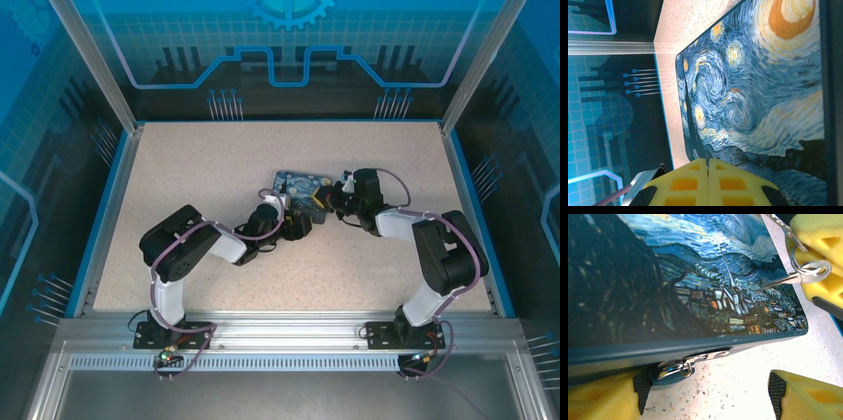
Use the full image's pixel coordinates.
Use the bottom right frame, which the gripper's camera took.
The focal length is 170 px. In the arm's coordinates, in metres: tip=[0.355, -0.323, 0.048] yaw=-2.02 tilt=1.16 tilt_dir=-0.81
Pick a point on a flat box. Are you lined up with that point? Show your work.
Flat box: at (697, 278)
Where the gripper would land if it went straight down: (676, 386)
Offset right in the image: about -0.035 m (measured in the arm's xy plane; from this camera angle, the point appears right of the landing spot)
Offset up in the image: about 0.025 m
Image right, in the arm's axes = (cos(yaw), sin(yaw)) = (cos(-2.02), sin(-2.02)) = (-0.434, -0.901)
Image up, in the arm's axes = (-sin(yaw), cos(yaw)) = (0.901, -0.434)
Move = offset right * image right + offset up * image up = -0.035 * (-0.434, -0.901) + 0.025 * (0.901, -0.434) = (0.038, 0.021) m
Goal = tip + move = (0.355, -0.323) + (0.038, 0.021) = (0.393, -0.302) m
Distance to move = sqrt(0.038^2 + 0.021^2) = 0.043 m
Lined up (within 0.02 m)? 0.043 >= 0.02, so no
